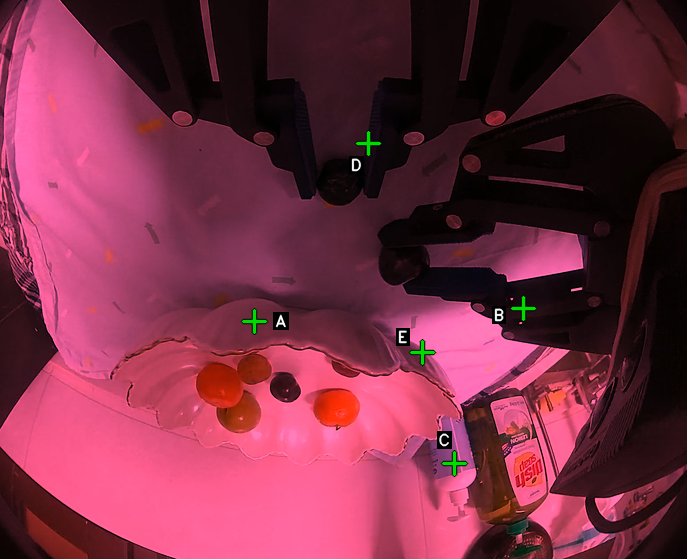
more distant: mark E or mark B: mark E
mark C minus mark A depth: 16.9 centimetres
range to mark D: 8.8 centimetres
